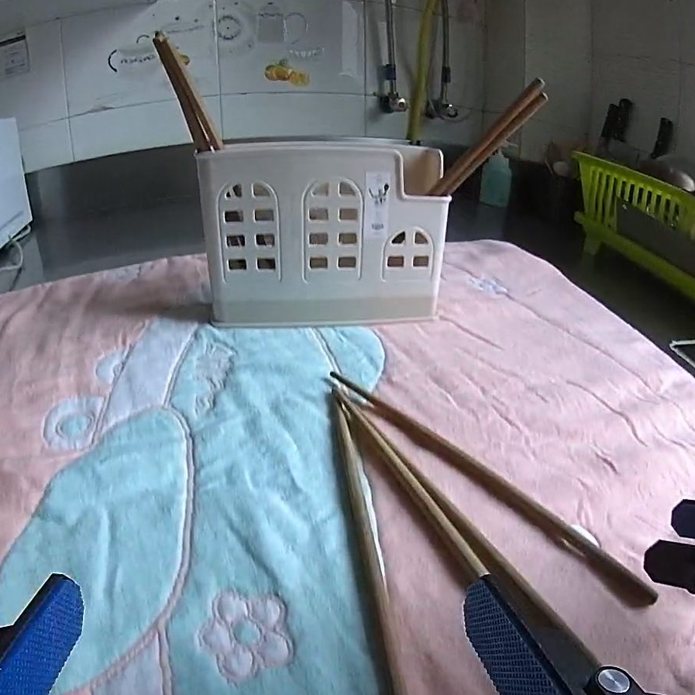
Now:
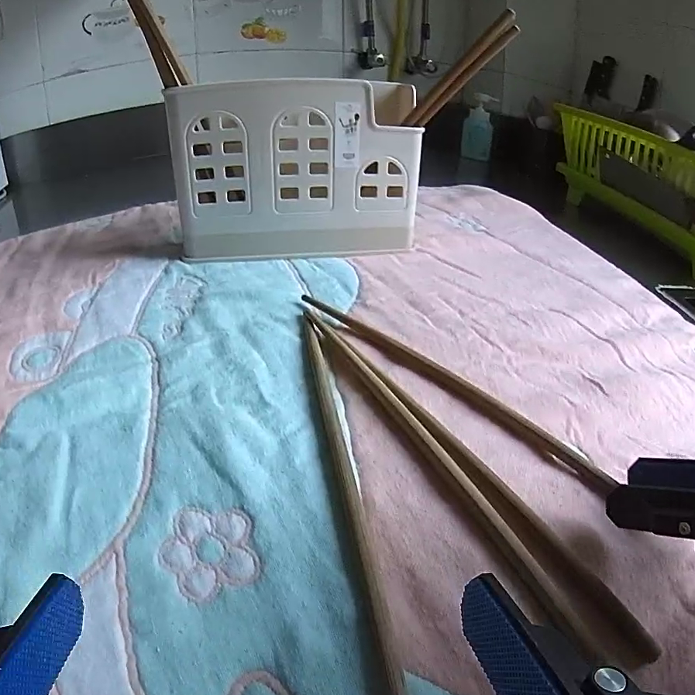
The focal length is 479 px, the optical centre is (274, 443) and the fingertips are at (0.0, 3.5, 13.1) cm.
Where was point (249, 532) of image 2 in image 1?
[283, 617]
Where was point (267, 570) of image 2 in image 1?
[299, 653]
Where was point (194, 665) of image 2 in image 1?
out of view
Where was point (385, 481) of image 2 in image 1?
[408, 569]
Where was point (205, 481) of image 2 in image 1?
[242, 566]
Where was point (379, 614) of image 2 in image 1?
[398, 693]
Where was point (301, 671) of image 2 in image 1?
out of view
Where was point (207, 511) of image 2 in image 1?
[243, 596]
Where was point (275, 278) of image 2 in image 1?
[303, 350]
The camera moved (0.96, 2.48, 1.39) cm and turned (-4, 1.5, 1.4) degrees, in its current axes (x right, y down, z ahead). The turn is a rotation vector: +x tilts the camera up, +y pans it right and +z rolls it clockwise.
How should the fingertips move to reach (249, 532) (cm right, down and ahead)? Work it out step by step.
In image 1: (283, 617)
Lens distortion: too large to triangulate
Depth by eye ≈ 17.8 cm
Right of the camera = (x − centre x) × depth ÷ focal length = (249 − 274) × 17.8 ÷ 479 = -0.9 cm
Down from the camera = (y − centre y) × depth ÷ focal length = (532 − 443) × 17.8 ÷ 479 = 3.3 cm
From the fingertips = (right, down, depth) − fingertips = (-0.9, 3.3, 17.8) − (0.0, 3.5, 13.1) = (-0.9, -0.2, 4.7) cm
Is that point where the fingertips would close? no
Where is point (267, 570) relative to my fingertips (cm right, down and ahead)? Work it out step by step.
In image 1: (299, 653)
Lens distortion: too large to triangulate
Depth by eye ≈ 16.6 cm
Right of the camera = (x − centre x) × depth ÷ focal length = (267 − 274) × 16.6 ÷ 479 = -0.2 cm
Down from the camera = (y − centre y) × depth ÷ focal length = (570 − 443) × 16.6 ÷ 479 = 4.4 cm
From the fingertips = (right, down, depth) − fingertips = (-0.2, 4.4, 16.6) − (0.0, 3.5, 13.1) = (-0.2, 0.9, 3.5) cm
Is that point where the fingertips would close? no
